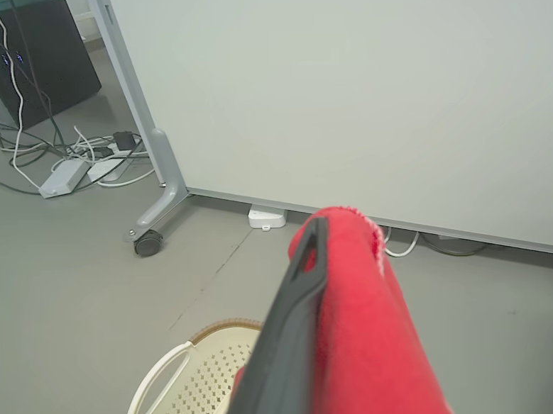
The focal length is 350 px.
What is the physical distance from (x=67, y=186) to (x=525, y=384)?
1.271m

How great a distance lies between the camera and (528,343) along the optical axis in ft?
1.724

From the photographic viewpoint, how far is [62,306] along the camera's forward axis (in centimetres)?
78.4

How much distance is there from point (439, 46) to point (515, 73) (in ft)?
0.389

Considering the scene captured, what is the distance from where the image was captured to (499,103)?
1.599ft

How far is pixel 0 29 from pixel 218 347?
1724 millimetres

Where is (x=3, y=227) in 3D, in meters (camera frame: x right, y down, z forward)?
(-0.756, 0.059, 1.067)

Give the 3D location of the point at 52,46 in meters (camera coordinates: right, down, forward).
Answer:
(-1.041, -0.754, 1.766)

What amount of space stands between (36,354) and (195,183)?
468 millimetres

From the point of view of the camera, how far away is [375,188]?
0.684 metres

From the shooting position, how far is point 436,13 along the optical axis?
460 millimetres

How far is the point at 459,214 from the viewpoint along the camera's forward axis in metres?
0.633

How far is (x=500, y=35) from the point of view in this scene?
43.8 cm

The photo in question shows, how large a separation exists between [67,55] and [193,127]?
145.0cm

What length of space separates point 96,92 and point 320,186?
69.45 inches

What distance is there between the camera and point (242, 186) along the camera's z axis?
0.852 metres

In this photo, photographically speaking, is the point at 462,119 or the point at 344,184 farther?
the point at 344,184

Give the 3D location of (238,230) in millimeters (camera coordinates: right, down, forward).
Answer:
(-93, 59, 891)

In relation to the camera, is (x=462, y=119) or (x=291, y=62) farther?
(x=291, y=62)

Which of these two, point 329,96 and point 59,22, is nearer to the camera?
point 329,96

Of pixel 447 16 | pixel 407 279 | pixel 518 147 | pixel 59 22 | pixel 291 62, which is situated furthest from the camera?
pixel 59 22

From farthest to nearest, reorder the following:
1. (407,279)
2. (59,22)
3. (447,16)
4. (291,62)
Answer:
(59,22)
(407,279)
(291,62)
(447,16)

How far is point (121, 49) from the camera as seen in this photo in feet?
2.485
